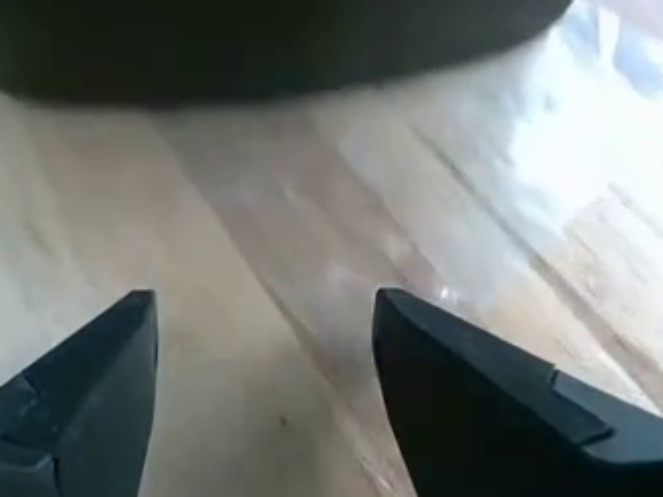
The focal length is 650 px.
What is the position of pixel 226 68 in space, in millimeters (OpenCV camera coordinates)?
(-20, -34, 120)

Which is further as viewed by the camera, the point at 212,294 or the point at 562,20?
the point at 562,20

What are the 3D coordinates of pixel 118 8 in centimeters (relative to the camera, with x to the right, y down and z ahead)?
(-3.5, -3.9, 9.9)

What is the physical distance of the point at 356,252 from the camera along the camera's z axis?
0.410ft

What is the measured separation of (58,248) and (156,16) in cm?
4.8

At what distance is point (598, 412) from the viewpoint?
2.82 inches

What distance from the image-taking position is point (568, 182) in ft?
0.445

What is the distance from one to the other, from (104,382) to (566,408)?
0.048 meters

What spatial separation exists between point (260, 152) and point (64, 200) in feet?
0.133

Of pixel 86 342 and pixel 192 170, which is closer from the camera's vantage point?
pixel 86 342

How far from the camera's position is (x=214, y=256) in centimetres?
12.1

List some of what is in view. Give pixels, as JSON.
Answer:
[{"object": "clear wrapper", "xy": [602, 88]}]

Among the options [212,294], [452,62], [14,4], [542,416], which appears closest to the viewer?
[542,416]

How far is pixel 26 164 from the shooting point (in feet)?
0.403

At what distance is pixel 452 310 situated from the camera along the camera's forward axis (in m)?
0.123

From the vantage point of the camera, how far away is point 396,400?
0.325ft

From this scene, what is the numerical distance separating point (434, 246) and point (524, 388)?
0.055 m

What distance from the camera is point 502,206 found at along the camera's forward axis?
13.2 centimetres
